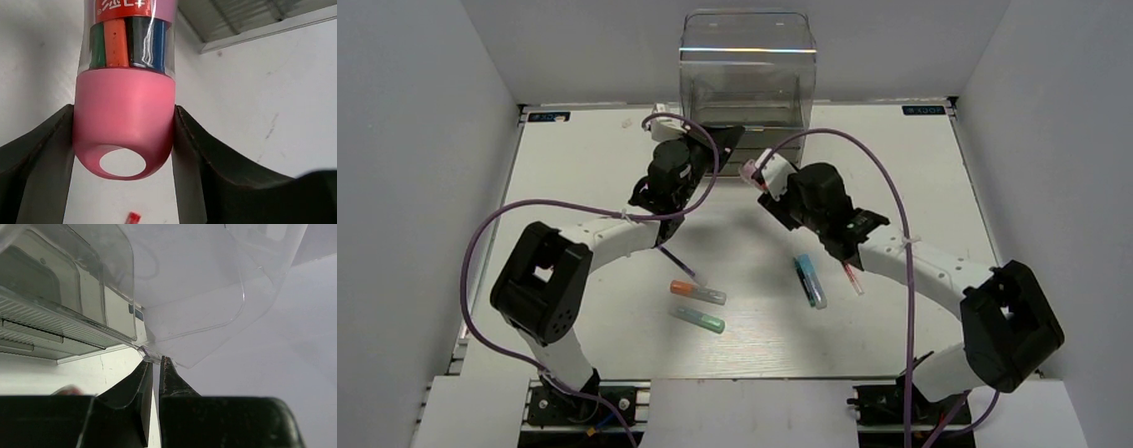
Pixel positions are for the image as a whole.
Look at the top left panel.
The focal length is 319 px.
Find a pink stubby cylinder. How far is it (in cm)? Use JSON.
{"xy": [125, 41], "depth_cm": 12.8}
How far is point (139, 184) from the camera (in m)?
0.29
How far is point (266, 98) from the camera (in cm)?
37.0
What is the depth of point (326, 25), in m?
0.43
